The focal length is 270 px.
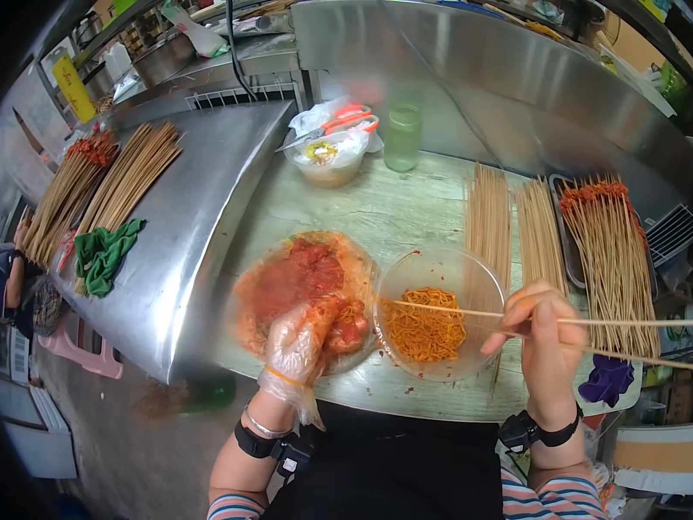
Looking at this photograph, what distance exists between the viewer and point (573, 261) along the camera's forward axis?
1.390ft

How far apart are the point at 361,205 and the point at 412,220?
0.340ft

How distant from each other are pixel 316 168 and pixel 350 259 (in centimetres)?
20.8

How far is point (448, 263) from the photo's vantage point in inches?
17.38

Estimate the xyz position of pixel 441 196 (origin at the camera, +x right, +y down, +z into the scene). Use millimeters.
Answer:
(194, -131, 509)

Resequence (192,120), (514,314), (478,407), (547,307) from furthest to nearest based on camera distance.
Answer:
(192,120) → (478,407) → (514,314) → (547,307)

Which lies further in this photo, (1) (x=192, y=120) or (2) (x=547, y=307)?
(1) (x=192, y=120)

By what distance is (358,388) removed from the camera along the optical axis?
1.236 feet

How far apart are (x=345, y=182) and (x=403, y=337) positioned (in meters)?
0.323

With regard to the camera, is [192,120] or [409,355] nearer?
[409,355]

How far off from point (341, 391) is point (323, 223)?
0.301 m

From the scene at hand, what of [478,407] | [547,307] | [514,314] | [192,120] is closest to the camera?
[547,307]

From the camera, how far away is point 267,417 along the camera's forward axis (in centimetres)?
24.0

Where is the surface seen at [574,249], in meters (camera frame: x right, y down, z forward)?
(0.506, -0.027, 0.431)

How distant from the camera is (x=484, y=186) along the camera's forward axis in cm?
50.0

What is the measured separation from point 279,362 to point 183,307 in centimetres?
20.3

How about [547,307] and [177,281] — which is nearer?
[547,307]

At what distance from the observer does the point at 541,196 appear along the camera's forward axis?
1.540 ft

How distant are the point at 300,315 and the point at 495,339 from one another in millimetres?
188

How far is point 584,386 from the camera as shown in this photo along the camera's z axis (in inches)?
11.70

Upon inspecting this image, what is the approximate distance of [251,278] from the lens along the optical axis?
1.300 ft

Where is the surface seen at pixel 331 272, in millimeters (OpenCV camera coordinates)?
(-24, 19, 407)

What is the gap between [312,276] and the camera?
1.330 feet
